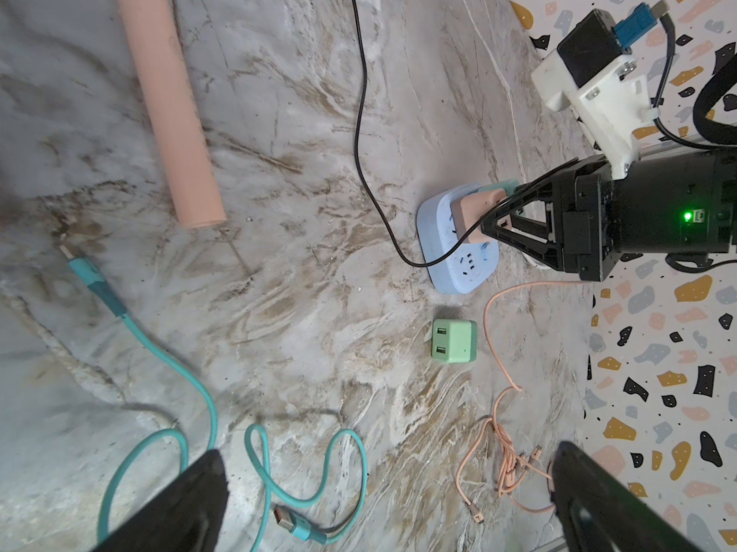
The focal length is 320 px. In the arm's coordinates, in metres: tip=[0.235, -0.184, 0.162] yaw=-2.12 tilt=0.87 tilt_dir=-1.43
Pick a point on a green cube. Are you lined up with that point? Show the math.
Green cube: pixel (453, 342)
Going straight down, the gripper lands at: (224, 372)
Error right in the picture ≈ 0.204 m
Error up in the picture ≈ 0.000 m
Picture right, in the arm's axes = (cos(yaw), sin(yaw)) = (cos(-2.12), sin(-2.12)) = (-0.522, -0.853)
Picture up, in the arm's axes = (-sin(yaw), cos(yaw)) = (0.853, -0.522)
Move = error right × picture right + error up × picture up = 0.204 × (-0.522, -0.853) + 0.000 × (0.853, -0.522) = (-0.106, -0.174) m
Goal = tip + move = (0.235, -0.184) + (-0.106, -0.174) = (0.129, -0.358) m
Distance to move = √((-0.106)² + (-0.174)²) = 0.204 m
Lined up (within 0.02 m)? 0.204 ≥ 0.02, so no
